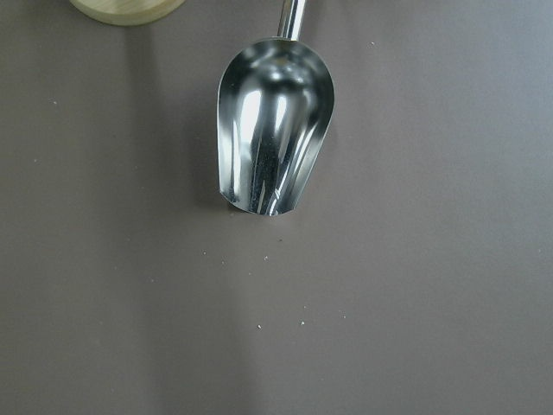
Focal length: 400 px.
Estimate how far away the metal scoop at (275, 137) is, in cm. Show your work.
Actual size ~ 14.6 cm
Edge pixels: (275, 37), (275, 214)
Size in pixels = 214 - 37 = 177 px
Depth = focal length * actual size / size in pixels = 400 * 14.6 / 177 = 33.0 cm
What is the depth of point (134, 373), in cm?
36.4
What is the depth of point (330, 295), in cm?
36.1
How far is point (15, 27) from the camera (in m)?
0.378
